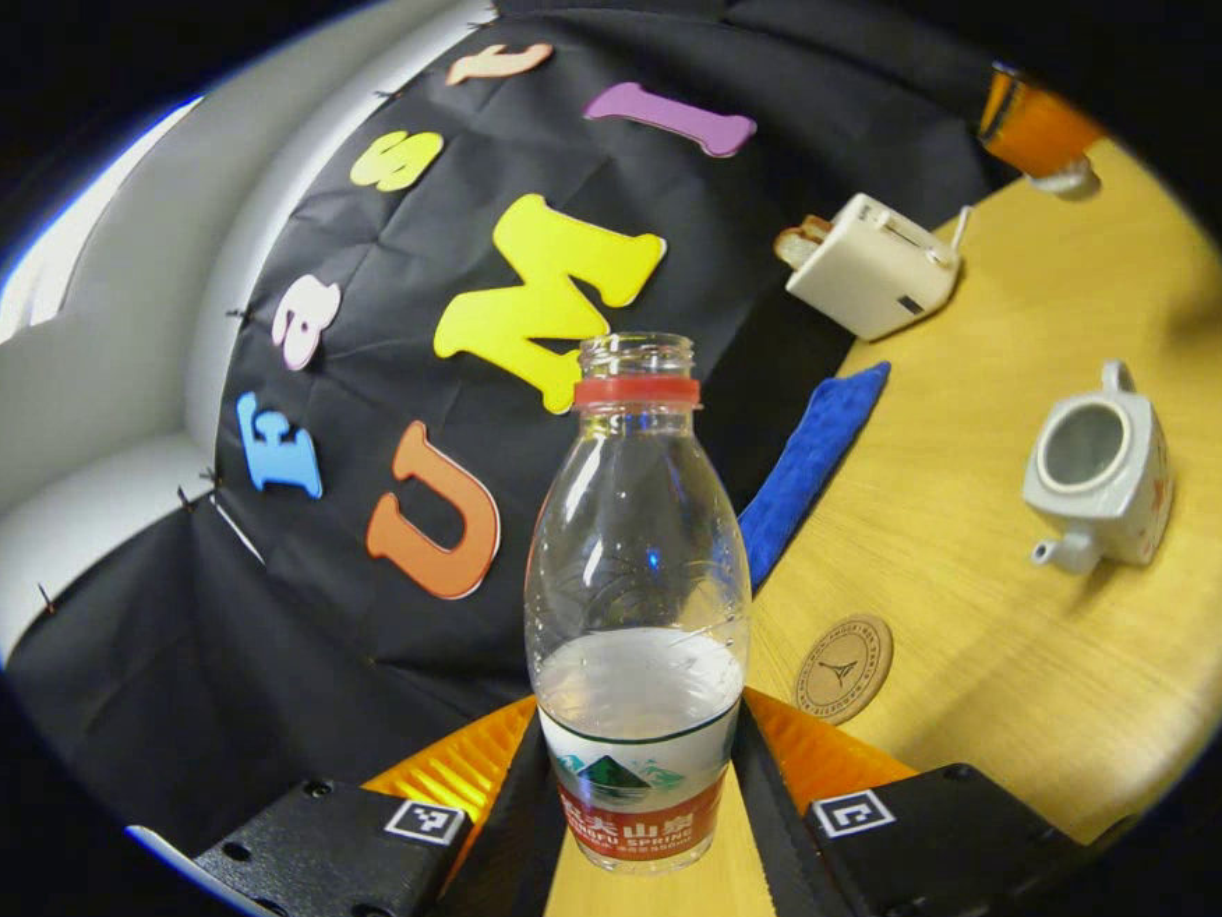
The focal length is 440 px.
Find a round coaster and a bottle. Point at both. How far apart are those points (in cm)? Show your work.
Round coaster: at (841, 692), depth: about 25.0 cm
Bottle: at (636, 581), depth: about 9.5 cm
Offset across the image: about 17.6 cm
Depth offset = 25.0 - 9.5 = 15.5 cm
Straight-line distance = sqrt(offset across the image^2 + depth offset^2) = sqrt(17.6^2 + 15.5^2) = 23.5 cm
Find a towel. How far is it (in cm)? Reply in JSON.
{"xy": [841, 402], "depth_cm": 50.9}
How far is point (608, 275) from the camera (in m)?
0.548
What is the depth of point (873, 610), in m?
0.279
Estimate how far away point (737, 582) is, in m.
0.106
